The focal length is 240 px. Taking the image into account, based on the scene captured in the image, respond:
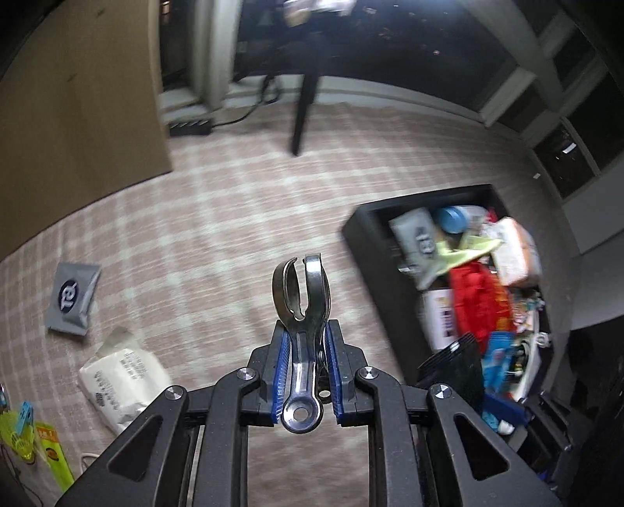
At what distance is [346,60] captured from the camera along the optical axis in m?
0.335

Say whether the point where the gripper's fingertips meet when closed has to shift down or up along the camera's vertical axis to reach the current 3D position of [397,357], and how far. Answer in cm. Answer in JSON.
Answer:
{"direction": "down", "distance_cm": 5.0}

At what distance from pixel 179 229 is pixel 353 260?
0.162 meters

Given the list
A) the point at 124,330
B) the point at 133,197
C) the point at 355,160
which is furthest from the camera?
the point at 355,160

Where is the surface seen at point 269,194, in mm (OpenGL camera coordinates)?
(-38, 66, -224)

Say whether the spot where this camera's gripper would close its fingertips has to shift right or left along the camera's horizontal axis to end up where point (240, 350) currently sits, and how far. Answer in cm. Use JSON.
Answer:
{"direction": "left", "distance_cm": 5.3}

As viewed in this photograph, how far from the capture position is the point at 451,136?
1.254 ft

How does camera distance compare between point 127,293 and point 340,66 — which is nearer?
point 127,293

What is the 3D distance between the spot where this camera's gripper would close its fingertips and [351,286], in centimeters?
9.0

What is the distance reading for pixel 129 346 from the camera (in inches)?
5.77

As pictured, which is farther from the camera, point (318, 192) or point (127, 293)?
point (318, 192)

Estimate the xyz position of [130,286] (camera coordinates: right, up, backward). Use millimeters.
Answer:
(-152, -19, -163)

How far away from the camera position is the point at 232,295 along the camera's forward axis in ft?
0.604

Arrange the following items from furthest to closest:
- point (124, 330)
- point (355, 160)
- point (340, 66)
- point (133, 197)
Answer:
point (340, 66) > point (355, 160) > point (133, 197) > point (124, 330)

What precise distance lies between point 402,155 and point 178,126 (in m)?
0.302

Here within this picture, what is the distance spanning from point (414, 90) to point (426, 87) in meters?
0.061

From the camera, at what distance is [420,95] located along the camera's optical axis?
1.397 feet

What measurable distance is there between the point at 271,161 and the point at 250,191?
0.047m

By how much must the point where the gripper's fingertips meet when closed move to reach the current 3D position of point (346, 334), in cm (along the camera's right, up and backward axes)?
(3.2, -2.5, -6.5)

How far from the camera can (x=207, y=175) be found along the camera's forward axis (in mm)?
216

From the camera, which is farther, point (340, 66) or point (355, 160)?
point (340, 66)

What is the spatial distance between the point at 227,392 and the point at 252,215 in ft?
0.565

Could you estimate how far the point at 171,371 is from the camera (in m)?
0.150

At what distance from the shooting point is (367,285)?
212mm

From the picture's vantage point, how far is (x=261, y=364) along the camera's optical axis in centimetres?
8.4

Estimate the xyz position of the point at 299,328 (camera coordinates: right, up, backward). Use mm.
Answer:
(-4, -31, -111)

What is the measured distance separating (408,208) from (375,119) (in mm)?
206
